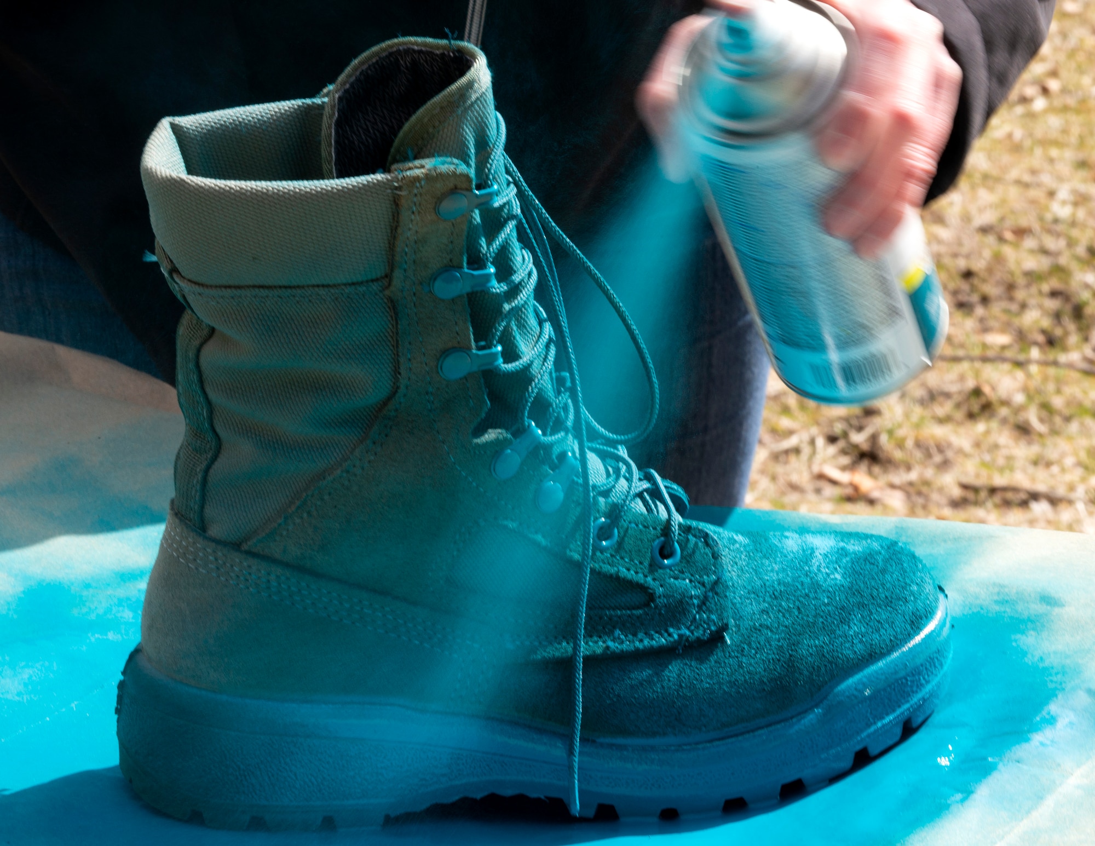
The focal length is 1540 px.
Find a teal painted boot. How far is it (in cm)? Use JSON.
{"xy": [453, 506], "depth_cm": 57.2}
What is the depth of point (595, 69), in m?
0.77
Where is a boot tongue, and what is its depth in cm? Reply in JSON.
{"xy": [448, 127], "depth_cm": 53.7}
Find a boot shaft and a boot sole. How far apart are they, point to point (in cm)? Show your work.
Boot shaft: pixel (326, 272), depth ~ 53.5 cm
Boot sole: pixel (485, 752), depth ~ 59.0 cm
Offset in the image plane ~ 18.6 cm
Depth offset = 59.0 - 53.5 = 5.5 cm
Distance = sqrt(offset in the image plane**2 + depth offset**2) = sqrt(18.6**2 + 5.5**2) = 19.4 cm
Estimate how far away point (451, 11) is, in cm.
76.7
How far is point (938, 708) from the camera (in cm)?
64.1
